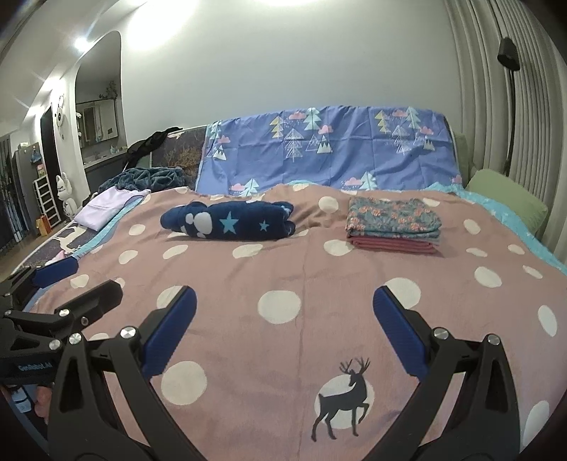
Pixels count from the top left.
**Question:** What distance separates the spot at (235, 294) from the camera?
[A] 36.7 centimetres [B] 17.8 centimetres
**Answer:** A

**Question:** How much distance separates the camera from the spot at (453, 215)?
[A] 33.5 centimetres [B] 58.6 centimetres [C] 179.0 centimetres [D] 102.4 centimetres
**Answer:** B

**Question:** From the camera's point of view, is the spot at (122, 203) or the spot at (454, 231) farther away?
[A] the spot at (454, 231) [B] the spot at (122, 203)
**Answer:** B

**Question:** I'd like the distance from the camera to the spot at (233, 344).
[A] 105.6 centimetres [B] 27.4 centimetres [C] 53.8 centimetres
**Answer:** B

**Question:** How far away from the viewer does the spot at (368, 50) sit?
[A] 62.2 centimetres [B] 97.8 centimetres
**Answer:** B

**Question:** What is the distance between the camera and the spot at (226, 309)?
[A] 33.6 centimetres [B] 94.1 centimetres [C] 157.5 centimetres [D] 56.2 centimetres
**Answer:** A

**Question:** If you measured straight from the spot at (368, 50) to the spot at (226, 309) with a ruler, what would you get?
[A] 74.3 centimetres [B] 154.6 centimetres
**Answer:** B

